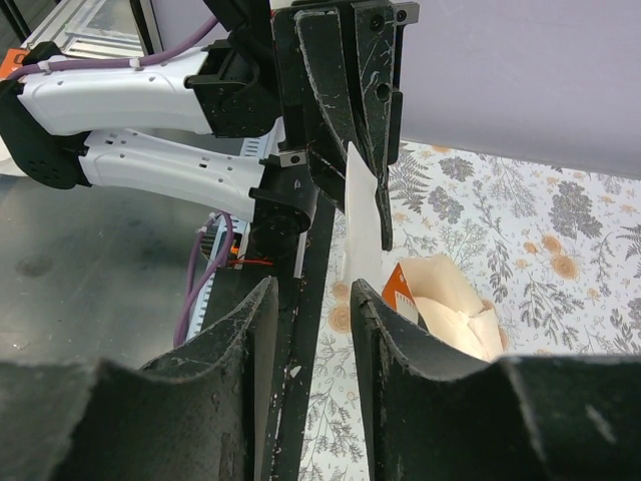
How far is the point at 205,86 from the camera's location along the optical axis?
312 millimetres

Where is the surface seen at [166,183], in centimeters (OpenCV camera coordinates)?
(-17.0, -6.5, 43.6)

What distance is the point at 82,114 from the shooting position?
36.6 centimetres

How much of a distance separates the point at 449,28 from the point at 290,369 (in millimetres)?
542

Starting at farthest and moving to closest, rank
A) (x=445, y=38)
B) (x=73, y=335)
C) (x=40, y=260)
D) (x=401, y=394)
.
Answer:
(x=445, y=38) > (x=40, y=260) > (x=73, y=335) > (x=401, y=394)

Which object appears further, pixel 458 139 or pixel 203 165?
pixel 458 139

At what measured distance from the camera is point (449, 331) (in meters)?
0.412

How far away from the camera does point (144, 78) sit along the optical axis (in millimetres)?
331

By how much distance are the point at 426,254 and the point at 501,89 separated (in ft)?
1.069

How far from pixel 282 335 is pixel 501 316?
0.300 metres

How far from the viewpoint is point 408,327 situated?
0.318 feet

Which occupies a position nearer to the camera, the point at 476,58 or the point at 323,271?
the point at 323,271

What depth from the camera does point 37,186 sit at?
1.885 feet

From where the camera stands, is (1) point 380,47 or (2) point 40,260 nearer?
(1) point 380,47

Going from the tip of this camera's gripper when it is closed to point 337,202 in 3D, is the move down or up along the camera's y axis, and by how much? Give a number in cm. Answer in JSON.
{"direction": "up", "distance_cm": 4.2}

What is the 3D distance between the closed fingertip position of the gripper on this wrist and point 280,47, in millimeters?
134

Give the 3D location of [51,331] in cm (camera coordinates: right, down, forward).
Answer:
(-32.2, 10.7, 46.7)

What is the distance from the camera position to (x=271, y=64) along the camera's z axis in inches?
11.88

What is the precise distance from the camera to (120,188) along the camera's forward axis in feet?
1.923

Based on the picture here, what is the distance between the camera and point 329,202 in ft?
2.019

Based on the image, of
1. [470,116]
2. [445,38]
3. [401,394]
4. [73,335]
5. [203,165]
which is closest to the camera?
[401,394]

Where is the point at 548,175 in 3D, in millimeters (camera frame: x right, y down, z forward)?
(408, -117, 692)

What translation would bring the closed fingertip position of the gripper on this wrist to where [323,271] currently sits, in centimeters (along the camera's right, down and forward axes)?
(0.8, 2.3, 40.2)

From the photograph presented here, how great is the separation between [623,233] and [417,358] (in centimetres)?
73.7

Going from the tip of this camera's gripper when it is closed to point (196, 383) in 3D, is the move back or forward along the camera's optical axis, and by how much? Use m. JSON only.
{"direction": "back", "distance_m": 0.095}

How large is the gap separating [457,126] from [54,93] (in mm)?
633

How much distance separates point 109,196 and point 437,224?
0.497 m
